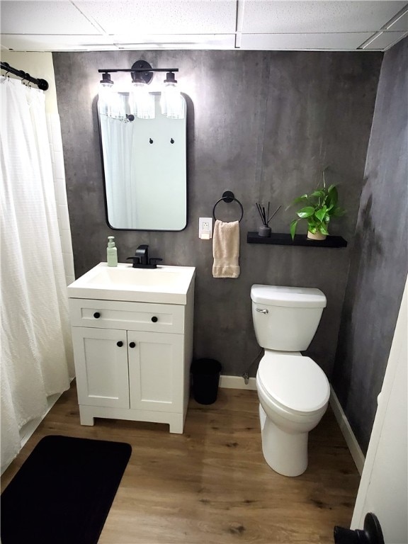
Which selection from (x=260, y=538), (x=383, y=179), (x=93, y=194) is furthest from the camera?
(x=93, y=194)

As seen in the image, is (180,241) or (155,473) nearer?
(155,473)

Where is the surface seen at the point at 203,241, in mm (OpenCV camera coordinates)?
(-2, -201, 2070)

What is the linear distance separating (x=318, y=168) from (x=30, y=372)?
206 cm

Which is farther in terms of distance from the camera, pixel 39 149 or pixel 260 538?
pixel 39 149

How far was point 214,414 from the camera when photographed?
2.10 meters

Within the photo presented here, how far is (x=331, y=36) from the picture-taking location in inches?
59.2

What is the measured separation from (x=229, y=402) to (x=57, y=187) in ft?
6.07

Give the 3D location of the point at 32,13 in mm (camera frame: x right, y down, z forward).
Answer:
(-714, -1077, 1325)

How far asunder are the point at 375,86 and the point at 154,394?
83.9 inches

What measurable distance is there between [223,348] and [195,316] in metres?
0.31

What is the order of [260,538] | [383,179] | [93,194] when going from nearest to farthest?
[260,538] < [383,179] < [93,194]

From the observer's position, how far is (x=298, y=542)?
4.56 feet

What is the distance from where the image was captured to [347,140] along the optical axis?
5.98 feet

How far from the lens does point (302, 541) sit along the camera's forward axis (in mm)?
1395

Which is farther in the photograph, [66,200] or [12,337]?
[66,200]

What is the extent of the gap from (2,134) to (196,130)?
101cm

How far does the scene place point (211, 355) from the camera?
2.31 meters

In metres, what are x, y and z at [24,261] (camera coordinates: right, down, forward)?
(-1.00, -0.06, 1.76)

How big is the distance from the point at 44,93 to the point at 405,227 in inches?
82.0

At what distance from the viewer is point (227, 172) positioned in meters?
1.93

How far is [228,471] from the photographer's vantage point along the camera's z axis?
1713 mm

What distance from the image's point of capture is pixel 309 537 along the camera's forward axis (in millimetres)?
1412
